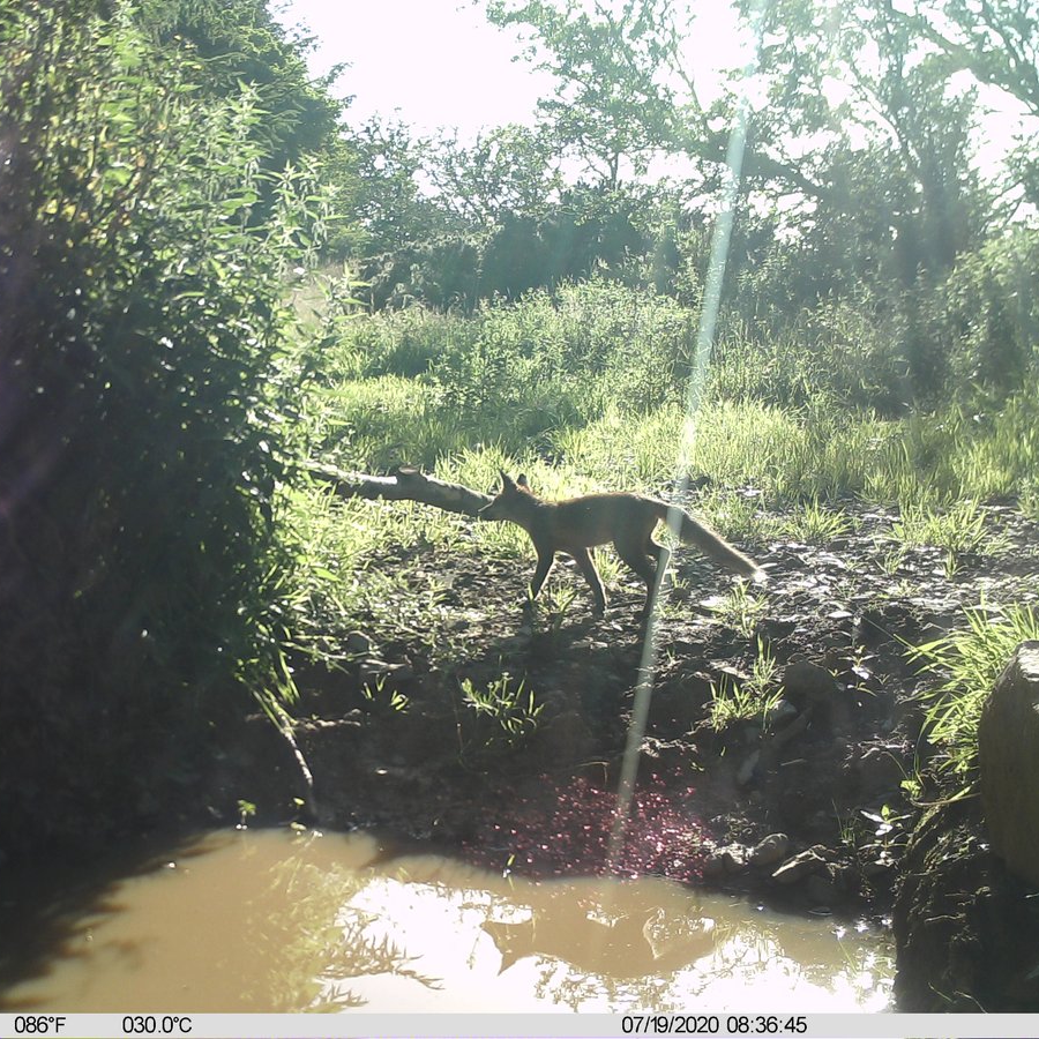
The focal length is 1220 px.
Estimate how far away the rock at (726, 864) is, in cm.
517.2
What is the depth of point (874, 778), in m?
5.39
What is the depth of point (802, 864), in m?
5.03
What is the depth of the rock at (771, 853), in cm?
514.5
